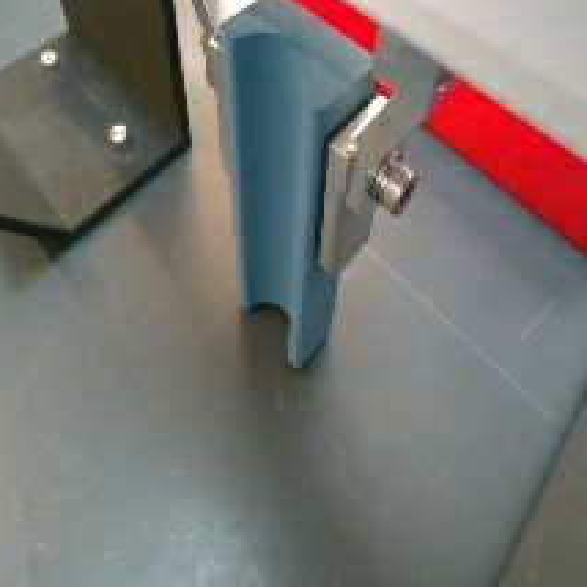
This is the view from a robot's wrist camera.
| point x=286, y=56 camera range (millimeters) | 119 |
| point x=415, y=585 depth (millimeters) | 153 |
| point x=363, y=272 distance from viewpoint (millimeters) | 210 |
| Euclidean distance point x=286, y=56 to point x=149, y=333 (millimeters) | 113 |
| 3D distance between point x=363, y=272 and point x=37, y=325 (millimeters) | 153 |
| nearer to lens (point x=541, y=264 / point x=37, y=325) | point x=37, y=325 |
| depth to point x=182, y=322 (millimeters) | 192 |
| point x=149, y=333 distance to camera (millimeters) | 189 |
